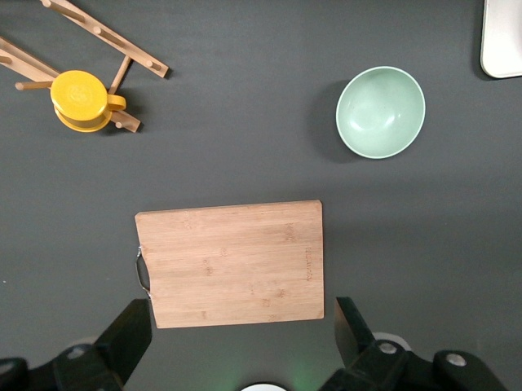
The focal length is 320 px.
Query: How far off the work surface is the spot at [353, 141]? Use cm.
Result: 2.3 cm.
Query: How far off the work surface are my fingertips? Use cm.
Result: 40.0 cm.
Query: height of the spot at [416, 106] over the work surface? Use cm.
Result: 3.8 cm.
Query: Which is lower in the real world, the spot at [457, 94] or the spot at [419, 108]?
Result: The spot at [457, 94].
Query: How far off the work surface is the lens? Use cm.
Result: 54.3 cm.
